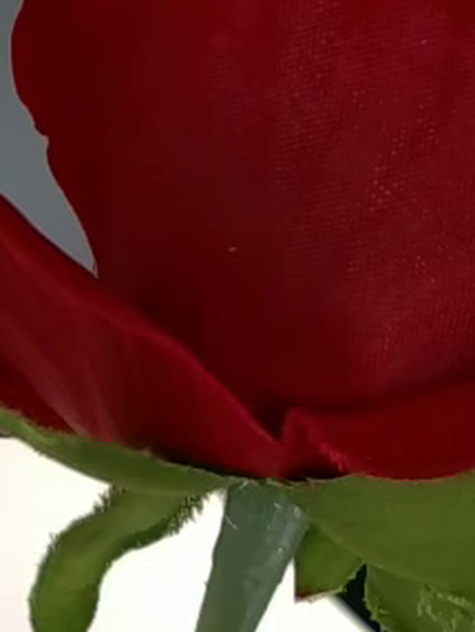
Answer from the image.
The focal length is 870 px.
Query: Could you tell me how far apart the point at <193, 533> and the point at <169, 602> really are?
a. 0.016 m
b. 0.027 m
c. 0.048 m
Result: c
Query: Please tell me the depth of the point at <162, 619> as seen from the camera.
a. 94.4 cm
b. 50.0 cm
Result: b
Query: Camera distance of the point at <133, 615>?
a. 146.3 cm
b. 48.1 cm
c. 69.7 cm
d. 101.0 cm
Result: b
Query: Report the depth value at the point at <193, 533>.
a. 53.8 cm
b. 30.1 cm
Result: a
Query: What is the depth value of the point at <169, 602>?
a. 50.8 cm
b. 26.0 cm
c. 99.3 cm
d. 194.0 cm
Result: a
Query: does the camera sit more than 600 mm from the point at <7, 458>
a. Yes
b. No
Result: b
